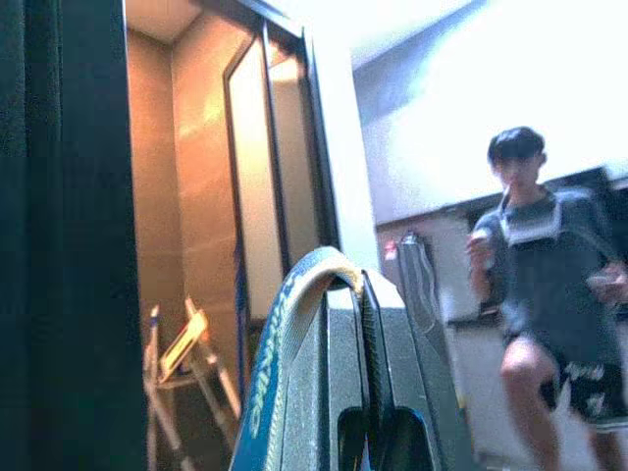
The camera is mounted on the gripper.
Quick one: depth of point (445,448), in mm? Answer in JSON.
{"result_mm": 63}
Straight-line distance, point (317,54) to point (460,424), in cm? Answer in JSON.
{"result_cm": 148.9}
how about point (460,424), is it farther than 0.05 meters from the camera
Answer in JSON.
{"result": true}
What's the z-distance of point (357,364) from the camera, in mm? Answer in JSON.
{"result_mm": 74}
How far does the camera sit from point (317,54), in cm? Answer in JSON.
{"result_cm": 140.5}
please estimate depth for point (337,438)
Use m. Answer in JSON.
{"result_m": 0.062}
